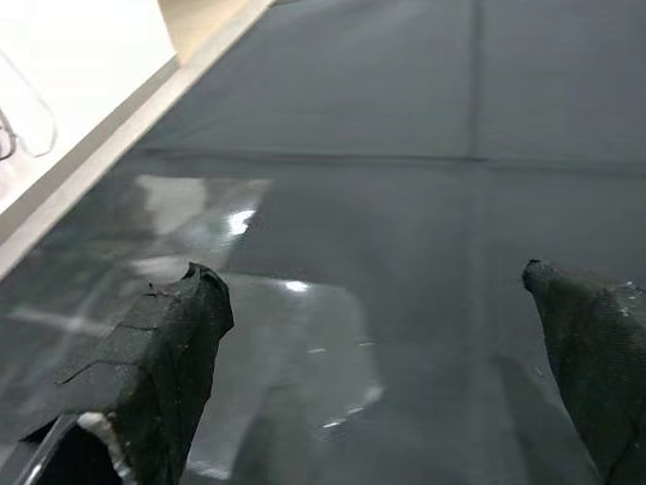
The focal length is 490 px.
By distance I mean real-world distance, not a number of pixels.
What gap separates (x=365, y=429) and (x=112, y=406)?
59 mm

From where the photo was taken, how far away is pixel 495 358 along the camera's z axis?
0.11 m

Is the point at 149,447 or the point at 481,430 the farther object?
the point at 481,430

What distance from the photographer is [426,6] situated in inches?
11.51

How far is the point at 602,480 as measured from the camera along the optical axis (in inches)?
3.03

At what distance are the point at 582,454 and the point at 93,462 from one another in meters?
0.08

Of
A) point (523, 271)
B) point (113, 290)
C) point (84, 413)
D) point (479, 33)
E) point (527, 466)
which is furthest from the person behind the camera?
point (479, 33)

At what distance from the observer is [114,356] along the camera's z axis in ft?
0.23

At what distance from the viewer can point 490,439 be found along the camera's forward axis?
0.09 meters

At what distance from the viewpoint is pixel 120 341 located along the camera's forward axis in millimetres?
74

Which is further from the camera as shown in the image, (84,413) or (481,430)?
(481,430)

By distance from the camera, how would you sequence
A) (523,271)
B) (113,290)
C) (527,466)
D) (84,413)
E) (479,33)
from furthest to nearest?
(479,33) → (113,290) → (523,271) → (527,466) → (84,413)

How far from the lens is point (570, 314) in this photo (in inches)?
3.34

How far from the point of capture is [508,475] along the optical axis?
0.09 metres

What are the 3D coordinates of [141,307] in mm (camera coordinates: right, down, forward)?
(-29, 10, 80)

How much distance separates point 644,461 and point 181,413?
71 mm

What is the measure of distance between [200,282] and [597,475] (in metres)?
0.07

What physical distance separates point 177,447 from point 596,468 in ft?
0.23

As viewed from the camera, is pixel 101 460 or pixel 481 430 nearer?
pixel 101 460

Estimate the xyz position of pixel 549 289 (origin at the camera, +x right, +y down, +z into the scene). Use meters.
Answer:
(0.044, 0.009, 0.094)

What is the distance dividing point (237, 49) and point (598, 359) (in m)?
0.26

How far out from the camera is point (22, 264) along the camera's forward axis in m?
0.17

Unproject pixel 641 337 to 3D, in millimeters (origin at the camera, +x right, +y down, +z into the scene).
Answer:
(45, 13, 67)
